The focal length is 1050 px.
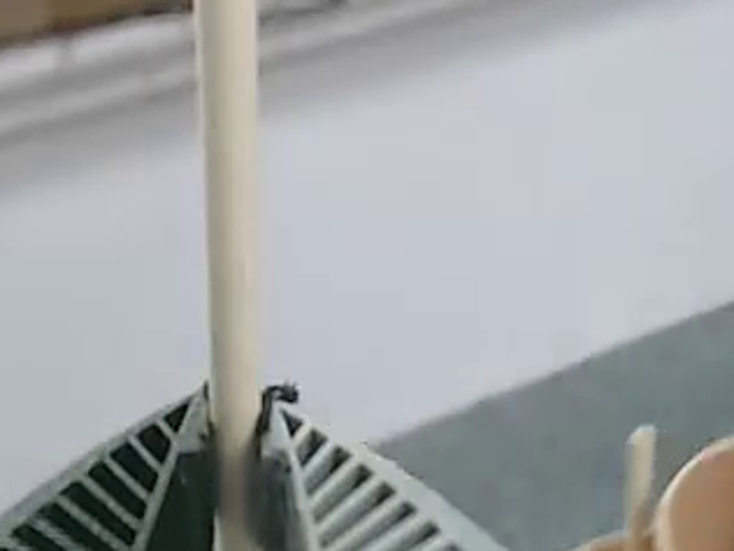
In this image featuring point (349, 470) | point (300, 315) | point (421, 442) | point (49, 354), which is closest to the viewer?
point (349, 470)

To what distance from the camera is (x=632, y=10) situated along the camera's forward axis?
532mm

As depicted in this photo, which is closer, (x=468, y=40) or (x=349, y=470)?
(x=349, y=470)

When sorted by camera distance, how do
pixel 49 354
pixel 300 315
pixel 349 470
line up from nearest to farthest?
pixel 349 470
pixel 49 354
pixel 300 315

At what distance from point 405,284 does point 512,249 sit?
6.4cm

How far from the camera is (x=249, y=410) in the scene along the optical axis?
12.7cm

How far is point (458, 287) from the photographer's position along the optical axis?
0.568 metres

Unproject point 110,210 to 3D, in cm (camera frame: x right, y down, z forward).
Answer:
(-11.4, -2.9, 45.8)

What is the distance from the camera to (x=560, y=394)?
0.610m

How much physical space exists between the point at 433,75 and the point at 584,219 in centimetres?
13.8

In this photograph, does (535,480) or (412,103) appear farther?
(535,480)

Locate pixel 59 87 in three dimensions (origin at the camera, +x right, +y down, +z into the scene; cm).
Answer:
(-11.8, -7.2, 39.2)

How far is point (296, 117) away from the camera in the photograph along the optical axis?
0.477 meters

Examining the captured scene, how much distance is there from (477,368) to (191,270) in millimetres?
190

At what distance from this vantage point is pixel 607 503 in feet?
1.761

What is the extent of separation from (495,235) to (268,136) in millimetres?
150

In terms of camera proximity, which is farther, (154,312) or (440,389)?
(440,389)

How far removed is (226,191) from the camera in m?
0.119

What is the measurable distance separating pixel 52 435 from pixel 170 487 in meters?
0.408

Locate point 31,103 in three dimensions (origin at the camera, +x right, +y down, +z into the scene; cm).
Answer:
(-12.9, -6.6, 39.2)

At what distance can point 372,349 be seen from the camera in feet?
1.846

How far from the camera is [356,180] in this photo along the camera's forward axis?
50.9cm

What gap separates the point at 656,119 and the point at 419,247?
146 mm
